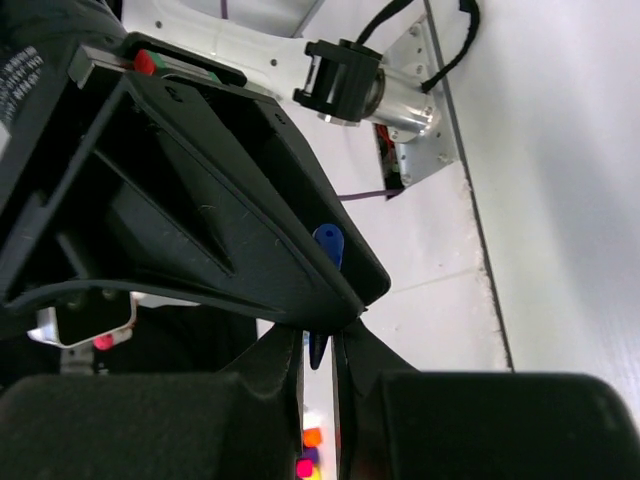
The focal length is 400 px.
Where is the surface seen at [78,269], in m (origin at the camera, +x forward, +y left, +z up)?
(0.123, 0.078, -0.008)

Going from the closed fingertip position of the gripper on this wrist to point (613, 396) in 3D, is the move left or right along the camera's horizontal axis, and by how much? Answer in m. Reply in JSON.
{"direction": "right", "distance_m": 0.028}

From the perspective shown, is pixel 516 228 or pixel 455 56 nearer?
pixel 516 228

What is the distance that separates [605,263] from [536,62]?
201 mm

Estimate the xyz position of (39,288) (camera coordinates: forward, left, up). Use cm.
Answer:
(13.1, 9.7, -1.5)

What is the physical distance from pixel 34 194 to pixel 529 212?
1.267 feet

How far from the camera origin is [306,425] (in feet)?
2.379

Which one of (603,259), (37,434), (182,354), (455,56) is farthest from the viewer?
(182,354)

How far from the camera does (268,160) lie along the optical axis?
13.2 centimetres

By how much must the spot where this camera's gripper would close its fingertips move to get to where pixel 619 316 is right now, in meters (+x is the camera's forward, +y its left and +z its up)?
(0.165, -0.238, -0.036)

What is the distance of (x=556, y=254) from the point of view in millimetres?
357

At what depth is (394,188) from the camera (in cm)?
53.4

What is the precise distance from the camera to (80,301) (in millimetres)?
186

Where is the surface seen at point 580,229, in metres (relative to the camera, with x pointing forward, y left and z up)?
(0.340, -0.221, 0.013)

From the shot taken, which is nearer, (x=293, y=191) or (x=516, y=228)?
(x=293, y=191)

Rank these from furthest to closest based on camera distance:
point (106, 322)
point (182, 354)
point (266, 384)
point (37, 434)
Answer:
point (182, 354)
point (106, 322)
point (266, 384)
point (37, 434)

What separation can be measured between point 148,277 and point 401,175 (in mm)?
435

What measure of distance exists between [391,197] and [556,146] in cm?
22.0

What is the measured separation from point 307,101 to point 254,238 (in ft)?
1.104

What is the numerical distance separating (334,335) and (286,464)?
0.042m

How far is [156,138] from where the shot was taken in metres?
0.108

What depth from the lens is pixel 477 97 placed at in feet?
1.418

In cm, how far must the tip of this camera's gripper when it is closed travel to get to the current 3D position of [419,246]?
36.5

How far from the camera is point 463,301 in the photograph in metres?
0.436

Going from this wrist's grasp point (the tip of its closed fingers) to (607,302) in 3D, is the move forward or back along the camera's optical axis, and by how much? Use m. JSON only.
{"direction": "forward", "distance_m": 0.173}

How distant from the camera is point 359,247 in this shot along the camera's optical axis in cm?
11.9

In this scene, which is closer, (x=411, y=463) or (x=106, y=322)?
(x=411, y=463)
